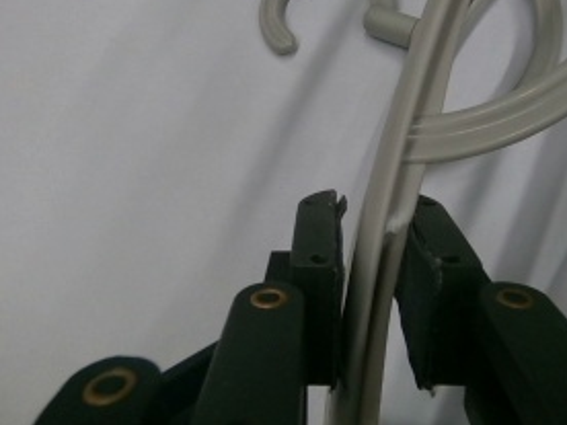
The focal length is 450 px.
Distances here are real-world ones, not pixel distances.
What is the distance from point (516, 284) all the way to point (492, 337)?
1.4 centimetres

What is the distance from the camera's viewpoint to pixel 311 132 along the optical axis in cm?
19.1

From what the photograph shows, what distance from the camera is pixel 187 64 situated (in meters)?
0.216

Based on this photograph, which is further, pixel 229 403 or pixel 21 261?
pixel 21 261

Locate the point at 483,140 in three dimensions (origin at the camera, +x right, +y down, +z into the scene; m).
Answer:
(0.038, -0.014, 0.082)

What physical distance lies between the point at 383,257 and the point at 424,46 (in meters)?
0.044

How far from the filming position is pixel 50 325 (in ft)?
0.646

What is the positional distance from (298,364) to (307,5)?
0.192m

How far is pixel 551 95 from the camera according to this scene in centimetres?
7.7

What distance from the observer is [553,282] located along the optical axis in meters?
0.152

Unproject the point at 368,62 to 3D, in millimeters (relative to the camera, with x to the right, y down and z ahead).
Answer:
(38, -66, 193)

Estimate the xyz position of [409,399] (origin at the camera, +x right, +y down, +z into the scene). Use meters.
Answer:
(0.045, 0.066, 0.154)

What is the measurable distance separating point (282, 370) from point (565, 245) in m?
0.141

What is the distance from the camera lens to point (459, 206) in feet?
0.549

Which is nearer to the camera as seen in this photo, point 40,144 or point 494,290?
point 494,290

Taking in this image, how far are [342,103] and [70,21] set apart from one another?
156 mm

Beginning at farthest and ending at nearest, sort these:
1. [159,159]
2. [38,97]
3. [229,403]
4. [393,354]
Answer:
[38,97], [159,159], [393,354], [229,403]

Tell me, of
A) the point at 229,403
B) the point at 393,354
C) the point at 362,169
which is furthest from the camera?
the point at 362,169

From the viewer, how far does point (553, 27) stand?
172 mm

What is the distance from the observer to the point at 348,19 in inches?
7.94

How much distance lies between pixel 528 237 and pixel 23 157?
229 mm

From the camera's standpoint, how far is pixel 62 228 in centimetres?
20.8

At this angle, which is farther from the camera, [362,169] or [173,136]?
[173,136]
